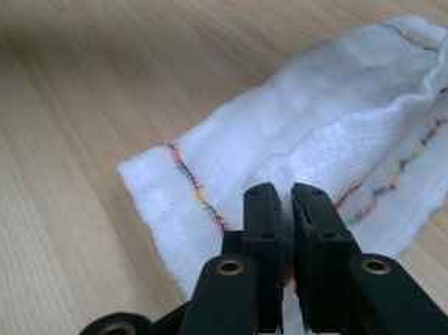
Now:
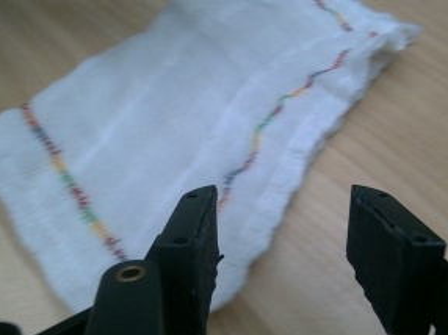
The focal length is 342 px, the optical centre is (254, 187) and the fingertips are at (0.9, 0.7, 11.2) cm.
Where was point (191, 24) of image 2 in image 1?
[312, 84]
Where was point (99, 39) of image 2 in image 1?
[229, 92]
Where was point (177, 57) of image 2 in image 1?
[304, 106]
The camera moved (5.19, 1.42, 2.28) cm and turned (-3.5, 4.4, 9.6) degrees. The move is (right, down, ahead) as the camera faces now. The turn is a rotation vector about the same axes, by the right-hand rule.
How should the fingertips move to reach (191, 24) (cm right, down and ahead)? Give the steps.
Same point in image 1: (312, 84)
Lens distortion: small
With the camera's turn undone = (312, 84) rotated by (3.5, -4.4, -9.6) degrees = (266, 56)
Disparity in x = 266 - 191 = 75 px
Pixels from centre = 266 - 254 = 12 px
Depth = (focal length * move right - pixels from centre * move ahead) / disparity = (342 * 5.19 - 12 * 2.28) / 75 = (1774.98 - 27.36) / 75 = 1747.62 / 75 = 23.3 cm
Right of the camera = (x - centre x) * depth / focal length = (191 - 254) * 23.3 / 342 = -4.3 cm
Down from the camera = (y - centre y) * depth / focal length = (24 - 187) * 23.3 / 342 = -11.1 cm
Offset = (right, down, depth) - fingertips = (-4.3, -11.1, 23.3) - (0.9, 0.7, 11.2) = (-5.2, -11.8, 12.1) cm
Is that point where the fingertips would close? no
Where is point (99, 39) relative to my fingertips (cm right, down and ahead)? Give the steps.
Same point in image 1: (229, 92)
Lens distortion: small
With the camera's turn undone = (229, 92) rotated by (3.5, -4.4, -9.6) degrees = (184, 76)
Disparity in x = 184 - 99 = 85 px
Pixels from centre = 184 - 254 = -70 px
Depth = (focal length * move right - pixels from centre * move ahead) / disparity = (342 * 5.19 - (-70) * 2.28) / 85 = (1774.98 - (-159.6)) / 85 = 1934.58 / 85 = 22.8 cm
Right of the camera = (x - centre x) * depth / focal length = (99 - 254) * 22.8 / 342 = -10.3 cm
Down from the camera = (y - centre y) * depth / focal length = (39 - 187) * 22.8 / 342 = -9.9 cm
Offset = (right, down, depth) - fingertips = (-10.3, -9.9, 22.8) - (0.9, 0.7, 11.2) = (-11.2, -10.6, 11.6) cm
Is that point where the fingertips would close? no
